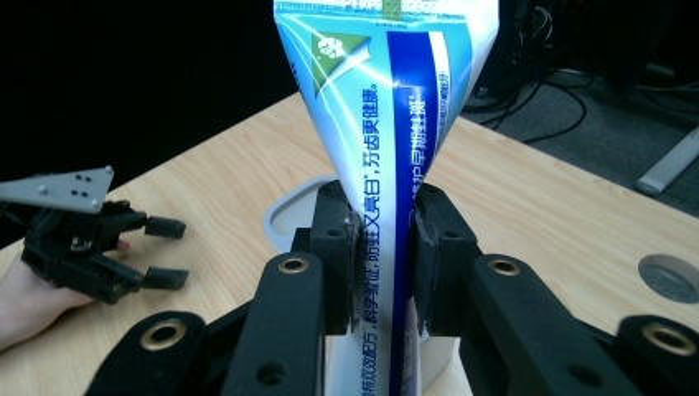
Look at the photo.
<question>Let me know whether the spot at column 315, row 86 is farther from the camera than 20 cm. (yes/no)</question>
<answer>No.</answer>
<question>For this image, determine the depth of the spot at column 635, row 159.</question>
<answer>128.6 cm.</answer>
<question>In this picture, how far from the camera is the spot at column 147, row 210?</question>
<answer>45.8 cm.</answer>
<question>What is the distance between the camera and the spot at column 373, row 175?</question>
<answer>8.5 cm.</answer>
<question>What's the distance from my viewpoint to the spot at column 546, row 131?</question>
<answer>145.2 cm.</answer>
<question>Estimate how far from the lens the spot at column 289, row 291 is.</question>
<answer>6.4 cm.</answer>
